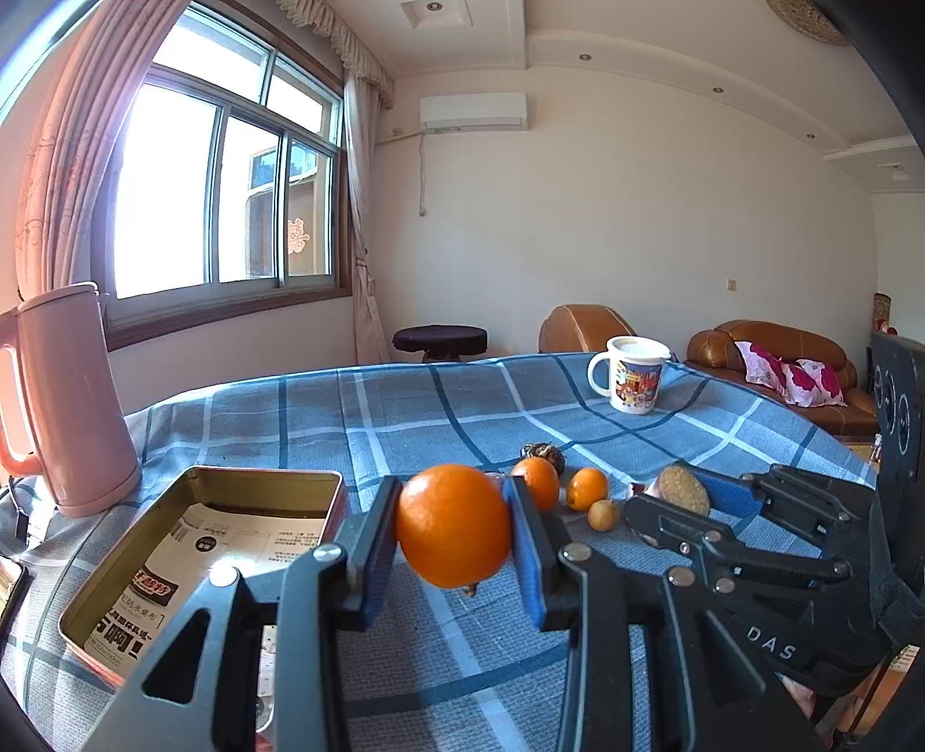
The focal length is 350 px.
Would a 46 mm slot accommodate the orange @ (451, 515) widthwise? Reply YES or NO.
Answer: YES
